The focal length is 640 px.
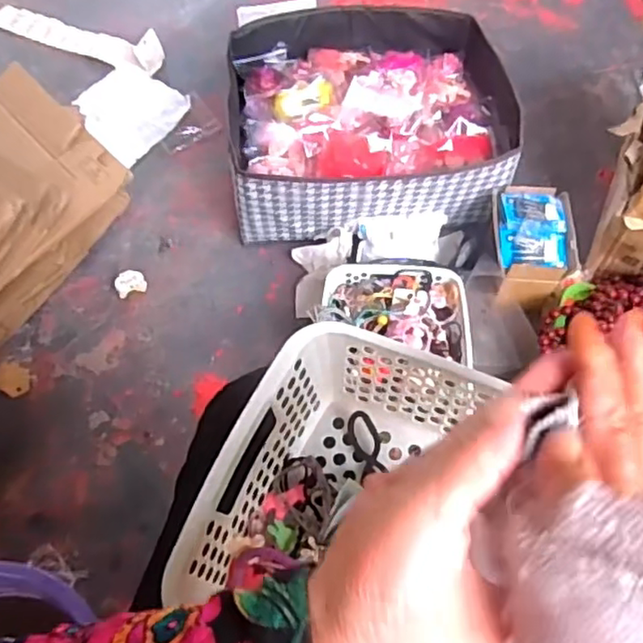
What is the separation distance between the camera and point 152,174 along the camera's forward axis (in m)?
1.118

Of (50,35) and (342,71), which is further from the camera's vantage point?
(50,35)

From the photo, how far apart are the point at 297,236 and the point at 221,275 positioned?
0.443 feet

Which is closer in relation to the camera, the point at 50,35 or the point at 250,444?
the point at 250,444

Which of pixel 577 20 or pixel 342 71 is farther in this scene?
pixel 577 20

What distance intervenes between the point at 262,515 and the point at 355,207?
602 millimetres

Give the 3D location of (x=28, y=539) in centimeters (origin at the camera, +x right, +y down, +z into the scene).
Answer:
(-39.0, 29.1, 84.9)

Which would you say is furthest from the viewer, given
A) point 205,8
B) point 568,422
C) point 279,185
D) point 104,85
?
point 205,8

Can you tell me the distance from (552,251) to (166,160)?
670mm

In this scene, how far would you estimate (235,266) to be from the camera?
3.338 feet

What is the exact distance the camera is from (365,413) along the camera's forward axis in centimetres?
44.1

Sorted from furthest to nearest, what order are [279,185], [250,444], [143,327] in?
[143,327], [279,185], [250,444]

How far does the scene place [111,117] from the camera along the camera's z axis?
1154mm

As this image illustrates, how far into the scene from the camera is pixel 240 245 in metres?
1.049

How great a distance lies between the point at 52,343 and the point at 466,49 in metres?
0.810

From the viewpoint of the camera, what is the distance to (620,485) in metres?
0.229

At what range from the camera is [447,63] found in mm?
1060

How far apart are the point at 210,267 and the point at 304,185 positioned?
0.742 ft

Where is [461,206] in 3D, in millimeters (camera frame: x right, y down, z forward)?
(212, -175, 968)

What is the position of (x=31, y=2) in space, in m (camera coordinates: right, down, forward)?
(-0.612, -0.673, 1.345)

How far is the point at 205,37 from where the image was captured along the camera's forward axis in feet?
4.184

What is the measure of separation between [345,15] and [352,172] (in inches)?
11.91

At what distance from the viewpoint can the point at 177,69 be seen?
1220 millimetres
